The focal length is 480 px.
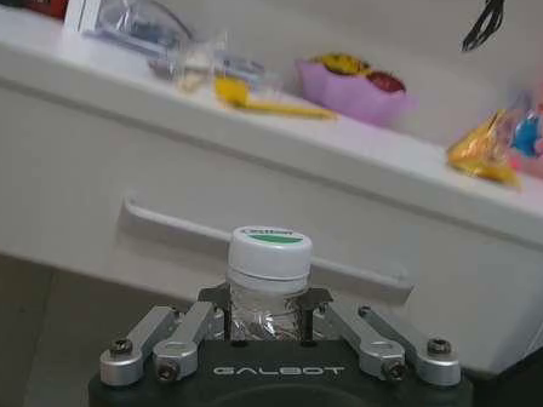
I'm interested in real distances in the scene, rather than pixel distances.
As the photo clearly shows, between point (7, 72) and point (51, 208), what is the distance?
0.328 feet

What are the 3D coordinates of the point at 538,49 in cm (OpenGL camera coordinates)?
(49.8, 29.0, -90.8)

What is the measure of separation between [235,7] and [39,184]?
1.926ft

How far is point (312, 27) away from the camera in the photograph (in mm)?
840

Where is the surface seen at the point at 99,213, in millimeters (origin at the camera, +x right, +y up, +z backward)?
(-128, -8, -348)

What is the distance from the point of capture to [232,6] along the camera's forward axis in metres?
0.807

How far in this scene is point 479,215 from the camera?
16.22 inches

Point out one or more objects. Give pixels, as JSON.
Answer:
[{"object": "small green-lidded jar", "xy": [269, 254]}, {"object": "drawer handle", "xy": [159, 221]}]

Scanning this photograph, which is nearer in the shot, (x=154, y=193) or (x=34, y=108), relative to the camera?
(x=34, y=108)

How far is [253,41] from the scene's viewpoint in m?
0.830

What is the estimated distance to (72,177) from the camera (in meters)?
0.335

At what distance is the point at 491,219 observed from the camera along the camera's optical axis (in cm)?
41.6

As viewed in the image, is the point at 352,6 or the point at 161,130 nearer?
the point at 161,130

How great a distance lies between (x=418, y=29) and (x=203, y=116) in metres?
0.668

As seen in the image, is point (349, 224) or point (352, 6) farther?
point (352, 6)

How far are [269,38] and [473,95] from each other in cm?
40.5

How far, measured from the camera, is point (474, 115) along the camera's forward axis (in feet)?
3.081

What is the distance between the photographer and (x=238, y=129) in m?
0.351
